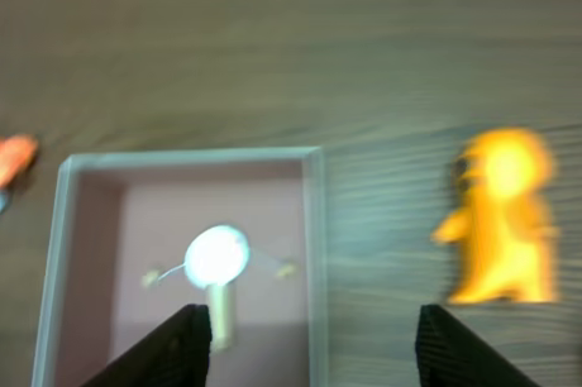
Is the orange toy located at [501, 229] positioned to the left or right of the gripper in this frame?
right

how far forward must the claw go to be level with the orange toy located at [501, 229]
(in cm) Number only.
18.9

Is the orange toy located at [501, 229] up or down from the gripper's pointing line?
down

